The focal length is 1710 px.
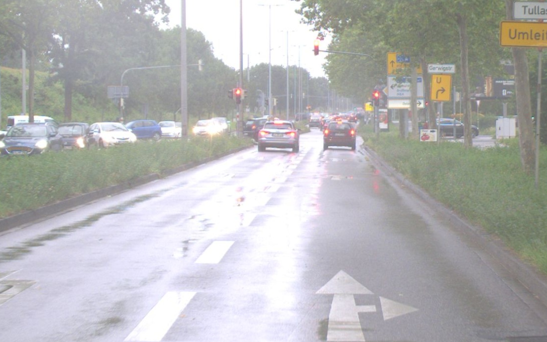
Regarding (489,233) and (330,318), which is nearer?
(330,318)

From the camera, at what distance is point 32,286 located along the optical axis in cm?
1502

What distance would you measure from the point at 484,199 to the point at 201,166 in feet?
89.6

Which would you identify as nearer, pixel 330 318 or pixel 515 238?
pixel 330 318

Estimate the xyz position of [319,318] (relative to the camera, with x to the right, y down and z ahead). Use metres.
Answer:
(0.35, 1.11, 12.97)

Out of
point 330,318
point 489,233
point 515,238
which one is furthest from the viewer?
point 489,233

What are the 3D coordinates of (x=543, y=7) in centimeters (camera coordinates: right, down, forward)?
(355, -213, 2231)

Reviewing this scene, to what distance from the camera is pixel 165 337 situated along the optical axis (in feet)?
38.3

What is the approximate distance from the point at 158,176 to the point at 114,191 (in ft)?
24.2

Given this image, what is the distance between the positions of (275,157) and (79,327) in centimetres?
6619

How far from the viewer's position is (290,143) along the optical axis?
7871 cm

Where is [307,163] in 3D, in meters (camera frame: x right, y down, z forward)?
(1.57, -0.37, 78.58)

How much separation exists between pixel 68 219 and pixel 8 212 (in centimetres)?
239

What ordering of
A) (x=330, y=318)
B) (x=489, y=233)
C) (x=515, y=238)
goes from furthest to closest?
(x=489, y=233)
(x=515, y=238)
(x=330, y=318)

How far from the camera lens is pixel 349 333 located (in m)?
12.0

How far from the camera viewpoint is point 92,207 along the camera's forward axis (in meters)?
27.7

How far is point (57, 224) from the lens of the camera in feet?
77.4

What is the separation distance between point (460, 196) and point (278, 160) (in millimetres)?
51849

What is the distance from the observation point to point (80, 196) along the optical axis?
28142mm

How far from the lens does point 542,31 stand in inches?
879

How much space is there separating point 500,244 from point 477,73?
29.6 metres

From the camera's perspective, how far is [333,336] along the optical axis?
39.2ft
